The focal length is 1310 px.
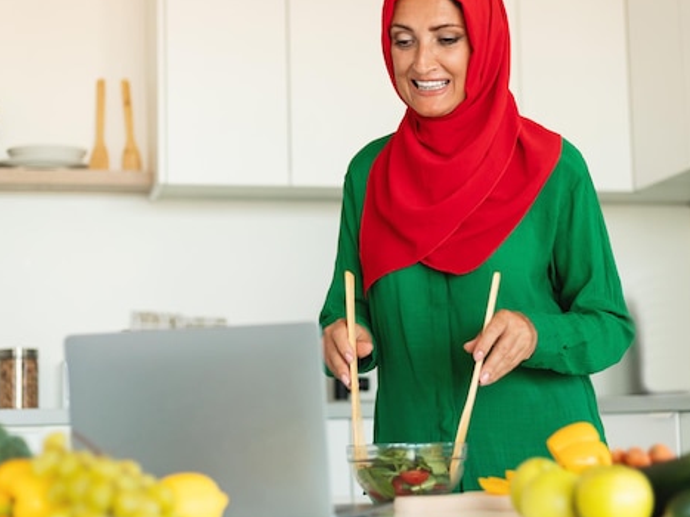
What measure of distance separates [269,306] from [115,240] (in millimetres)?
505

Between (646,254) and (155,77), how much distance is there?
1.68 metres

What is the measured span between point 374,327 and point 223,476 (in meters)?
0.97

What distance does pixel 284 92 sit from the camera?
379 centimetres

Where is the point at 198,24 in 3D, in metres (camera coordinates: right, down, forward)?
(-0.42, -0.67, 3.74)

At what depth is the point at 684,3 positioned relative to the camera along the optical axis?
3.65 meters

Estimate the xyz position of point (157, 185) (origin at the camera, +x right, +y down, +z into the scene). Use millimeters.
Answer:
(-535, -209, 3751)

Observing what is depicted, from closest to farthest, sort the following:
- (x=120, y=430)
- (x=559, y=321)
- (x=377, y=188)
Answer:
(x=120, y=430) < (x=559, y=321) < (x=377, y=188)

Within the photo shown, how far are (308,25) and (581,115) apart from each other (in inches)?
34.1

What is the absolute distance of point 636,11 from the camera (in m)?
3.95

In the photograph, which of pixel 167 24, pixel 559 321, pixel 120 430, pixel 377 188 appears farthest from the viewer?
pixel 167 24

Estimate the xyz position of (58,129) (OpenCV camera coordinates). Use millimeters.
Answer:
(-864, -390, 3969)

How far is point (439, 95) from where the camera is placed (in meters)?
2.22

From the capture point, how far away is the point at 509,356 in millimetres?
1844

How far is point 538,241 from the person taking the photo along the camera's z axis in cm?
218

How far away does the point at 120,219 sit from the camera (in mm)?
3982

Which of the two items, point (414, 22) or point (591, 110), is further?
point (591, 110)

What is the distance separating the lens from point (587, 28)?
13.0 ft

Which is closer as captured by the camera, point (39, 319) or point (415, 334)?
point (415, 334)

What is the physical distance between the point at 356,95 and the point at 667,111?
0.89 meters

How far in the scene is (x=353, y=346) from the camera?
1866 millimetres

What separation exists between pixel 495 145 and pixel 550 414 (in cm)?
47
